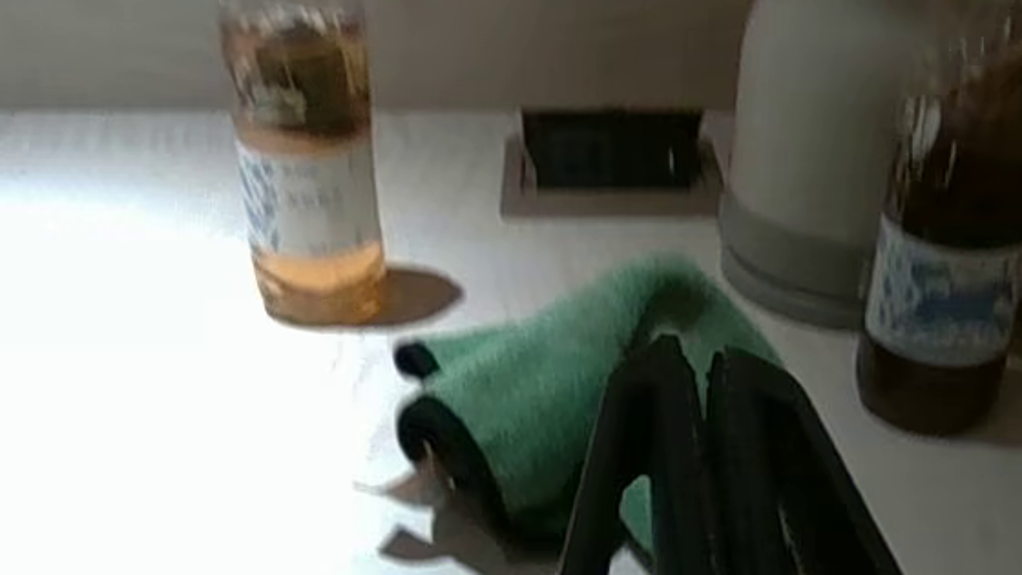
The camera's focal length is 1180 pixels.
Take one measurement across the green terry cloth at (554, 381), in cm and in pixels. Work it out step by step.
True span ≈ 13.2 cm
Endpoints: (445, 472), (695, 264)
Span in pixels = √((695 − 445)² + (472 − 264)²) = 325 px
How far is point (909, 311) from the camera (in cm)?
48.5
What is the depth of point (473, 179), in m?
0.728
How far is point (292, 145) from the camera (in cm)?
53.7
